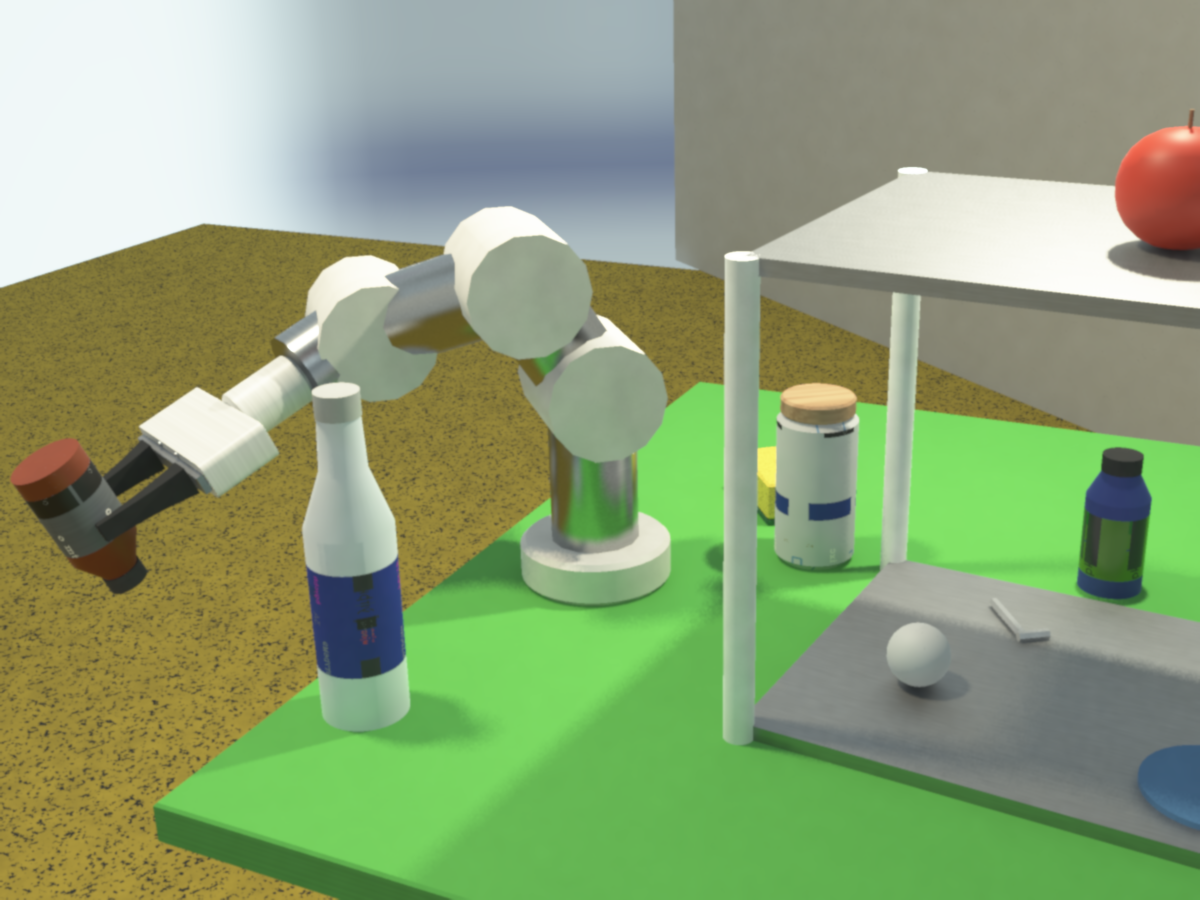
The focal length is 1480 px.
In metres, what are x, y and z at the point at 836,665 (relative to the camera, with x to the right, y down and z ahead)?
(0.165, 0.151, 1.036)

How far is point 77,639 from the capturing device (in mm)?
3089

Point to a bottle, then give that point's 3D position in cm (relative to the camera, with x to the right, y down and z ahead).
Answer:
(353, 575), at (-15.8, 8.0, 95.1)

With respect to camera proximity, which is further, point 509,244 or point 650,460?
point 650,460

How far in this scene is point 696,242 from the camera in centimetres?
577.9

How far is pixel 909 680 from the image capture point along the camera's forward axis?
992 millimetres

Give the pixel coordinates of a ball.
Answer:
[918,654]

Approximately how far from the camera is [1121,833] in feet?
2.795

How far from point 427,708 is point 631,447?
250mm

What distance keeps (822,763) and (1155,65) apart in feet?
10.377

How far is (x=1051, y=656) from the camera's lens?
103.9 cm

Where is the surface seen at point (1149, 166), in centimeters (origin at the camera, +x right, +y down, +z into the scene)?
(30.2, -15.6, 81.5)

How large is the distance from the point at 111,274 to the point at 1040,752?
559.9 cm

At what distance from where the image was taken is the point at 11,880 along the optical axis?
2.345 meters

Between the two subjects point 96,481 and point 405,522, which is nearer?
point 96,481

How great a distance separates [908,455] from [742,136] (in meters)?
4.348

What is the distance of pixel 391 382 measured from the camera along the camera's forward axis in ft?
3.732

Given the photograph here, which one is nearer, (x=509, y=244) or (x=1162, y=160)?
(x=1162, y=160)

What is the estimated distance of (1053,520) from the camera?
1.279m
